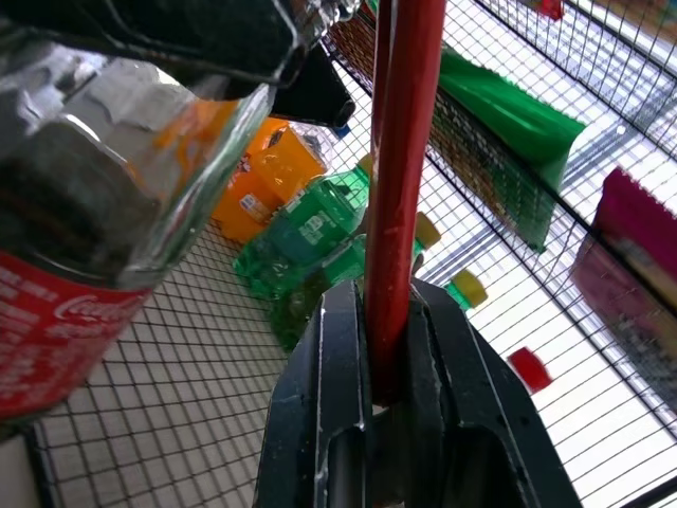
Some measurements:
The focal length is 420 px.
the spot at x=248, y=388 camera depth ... 0.286m.
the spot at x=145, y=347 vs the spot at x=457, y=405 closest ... The spot at x=457, y=405.
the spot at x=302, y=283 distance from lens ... 0.376m.
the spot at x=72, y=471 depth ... 0.157m.
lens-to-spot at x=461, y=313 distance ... 0.076m.
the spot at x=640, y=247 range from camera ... 0.164m.
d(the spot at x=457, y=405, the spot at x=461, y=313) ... 0.020m.
